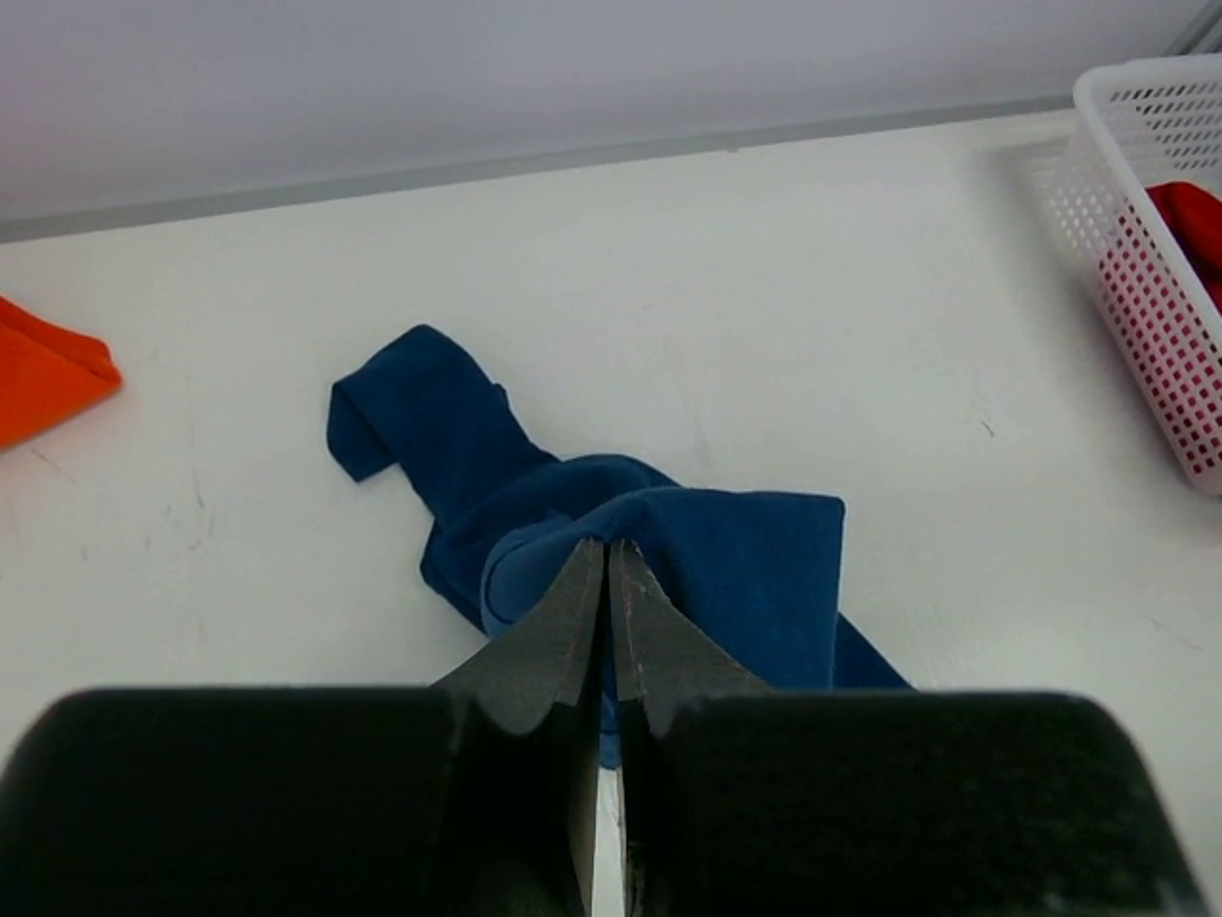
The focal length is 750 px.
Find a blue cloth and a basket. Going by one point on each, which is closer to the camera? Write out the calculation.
Blue cloth: pixel (745, 562), depth: about 16.5 cm
Basket: pixel (1148, 132), depth: about 65.0 cm
Depths: 16.5 < 65.0
Answer: blue cloth
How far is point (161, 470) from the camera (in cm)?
48.1
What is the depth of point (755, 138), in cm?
64.6
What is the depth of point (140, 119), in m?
0.509
